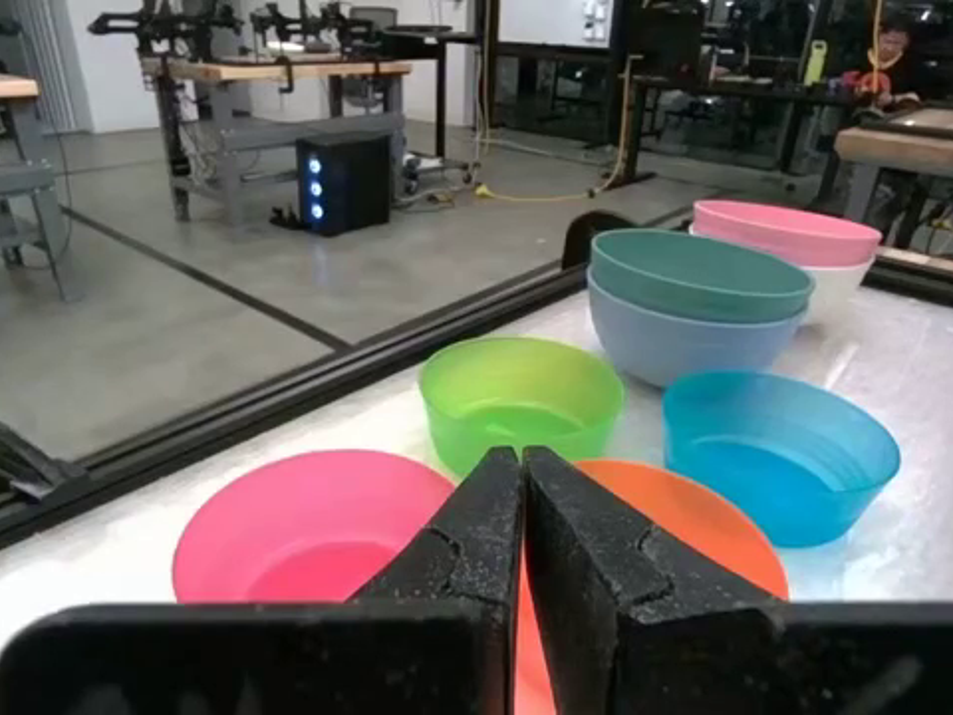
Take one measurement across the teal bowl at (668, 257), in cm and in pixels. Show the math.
Real span ≈ 12.9 cm
Opposite edges: (593, 257), (807, 300)
Apparent span = sqrt((807 - 593)^2 + (300 - 257)^2) = 218 px
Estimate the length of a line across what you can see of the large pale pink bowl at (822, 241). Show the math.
Real span ≈ 13.5 cm
Opposite edges: (693, 216), (872, 252)
Apparent span = sqrt((872 - 693)^2 + (252 - 216)^2) = 183 px
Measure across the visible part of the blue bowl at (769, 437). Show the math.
Real span ≈ 11.4 cm
Opposite edges: (684, 379), (864, 510)
Apparent span = sqrt((864 - 684)^2 + (510 - 379)^2) = 223 px
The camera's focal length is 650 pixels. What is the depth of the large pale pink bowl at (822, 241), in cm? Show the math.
Distance = focal length * real span / apparent span = 650 * 13.5 / 183 = 48.0 cm
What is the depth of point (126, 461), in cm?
34.8
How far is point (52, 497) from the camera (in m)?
0.323
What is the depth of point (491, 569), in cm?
6.4
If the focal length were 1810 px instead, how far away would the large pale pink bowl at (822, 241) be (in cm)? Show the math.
Distance = focal length * real span / apparent span = 1810 * 13.5 / 183 = 133.5 cm
